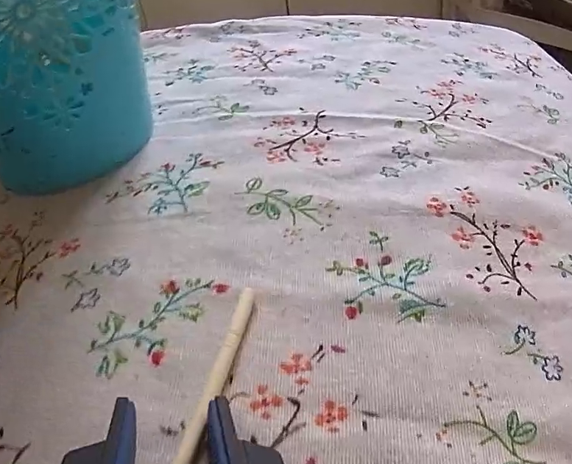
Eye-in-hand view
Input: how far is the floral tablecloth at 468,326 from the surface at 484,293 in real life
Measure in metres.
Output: about 0.017 metres
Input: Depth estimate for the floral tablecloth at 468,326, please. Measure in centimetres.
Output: about 14.4 centimetres
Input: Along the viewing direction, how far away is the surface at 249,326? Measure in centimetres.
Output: about 14.8 centimetres
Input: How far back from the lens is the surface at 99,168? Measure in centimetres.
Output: about 21.8 centimetres
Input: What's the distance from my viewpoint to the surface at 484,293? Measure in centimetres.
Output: about 15.4 centimetres
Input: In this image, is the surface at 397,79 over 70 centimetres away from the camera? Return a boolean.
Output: false
